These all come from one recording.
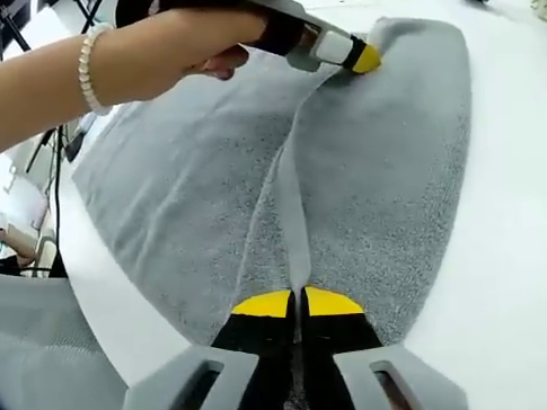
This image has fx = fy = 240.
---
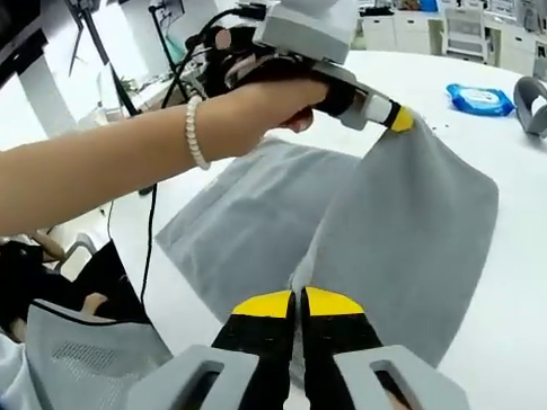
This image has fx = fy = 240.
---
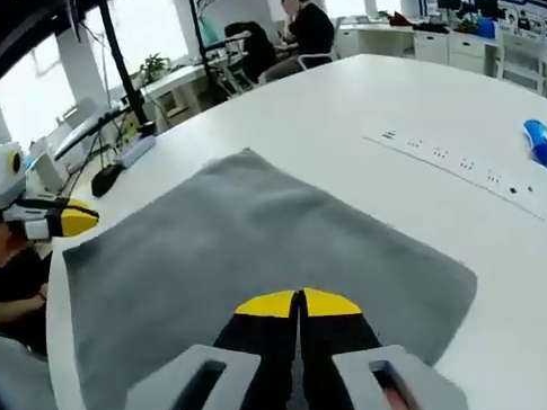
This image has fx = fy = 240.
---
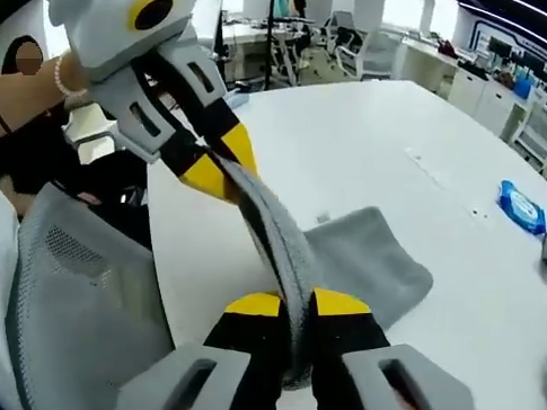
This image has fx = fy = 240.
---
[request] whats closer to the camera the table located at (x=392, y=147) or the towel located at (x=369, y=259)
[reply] the towel
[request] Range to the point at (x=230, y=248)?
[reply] 34.6 cm
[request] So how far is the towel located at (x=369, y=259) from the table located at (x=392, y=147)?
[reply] 33.6 cm
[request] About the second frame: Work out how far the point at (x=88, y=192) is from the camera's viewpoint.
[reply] 12.4 cm
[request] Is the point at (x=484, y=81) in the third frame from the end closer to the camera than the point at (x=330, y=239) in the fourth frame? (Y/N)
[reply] N
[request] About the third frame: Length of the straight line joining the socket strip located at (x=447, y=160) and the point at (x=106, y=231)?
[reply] 49.8 cm
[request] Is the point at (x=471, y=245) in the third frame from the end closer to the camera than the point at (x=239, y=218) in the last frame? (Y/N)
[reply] Y
